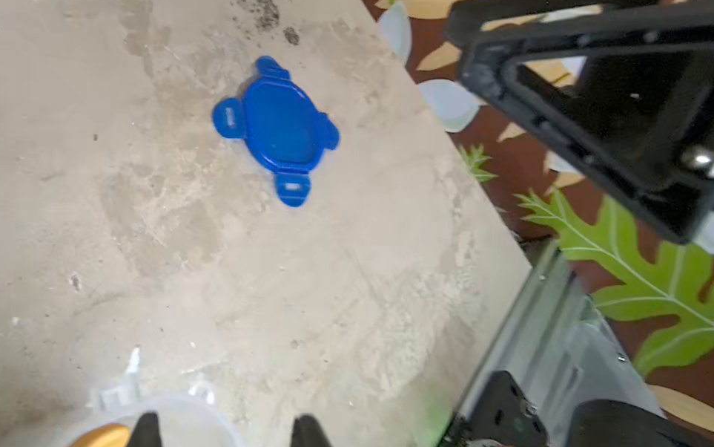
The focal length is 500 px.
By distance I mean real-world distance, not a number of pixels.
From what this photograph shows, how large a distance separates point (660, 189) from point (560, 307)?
48.2 cm

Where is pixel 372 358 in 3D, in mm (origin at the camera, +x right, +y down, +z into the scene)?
(7, 97, 423)

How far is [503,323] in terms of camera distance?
1.827 feet

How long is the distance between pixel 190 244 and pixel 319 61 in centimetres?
23.7

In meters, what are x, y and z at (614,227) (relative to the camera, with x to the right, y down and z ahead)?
(0.262, -0.001, 0.631)

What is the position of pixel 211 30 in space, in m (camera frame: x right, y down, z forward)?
(-0.123, -0.154, 0.400)

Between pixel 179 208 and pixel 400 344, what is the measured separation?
216mm

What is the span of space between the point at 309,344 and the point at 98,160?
0.196 m

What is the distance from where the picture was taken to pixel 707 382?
25.93 inches

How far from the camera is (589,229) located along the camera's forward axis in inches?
25.40

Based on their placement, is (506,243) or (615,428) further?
(506,243)

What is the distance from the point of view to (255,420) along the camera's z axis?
33.4 centimetres

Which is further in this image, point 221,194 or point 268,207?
point 268,207

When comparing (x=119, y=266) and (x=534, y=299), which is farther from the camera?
(x=534, y=299)

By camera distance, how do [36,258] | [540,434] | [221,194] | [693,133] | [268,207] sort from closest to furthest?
[693,133], [36,258], [221,194], [268,207], [540,434]

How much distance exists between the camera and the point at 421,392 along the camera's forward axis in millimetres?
450

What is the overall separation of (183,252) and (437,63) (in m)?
0.423

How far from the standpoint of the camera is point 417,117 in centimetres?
56.8

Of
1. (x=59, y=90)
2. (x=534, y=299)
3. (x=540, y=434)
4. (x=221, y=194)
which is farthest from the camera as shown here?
(x=534, y=299)

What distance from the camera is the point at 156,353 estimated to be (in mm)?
297

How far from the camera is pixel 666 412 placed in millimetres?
701

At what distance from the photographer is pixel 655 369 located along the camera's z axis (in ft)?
2.241

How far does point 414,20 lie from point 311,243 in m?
0.338
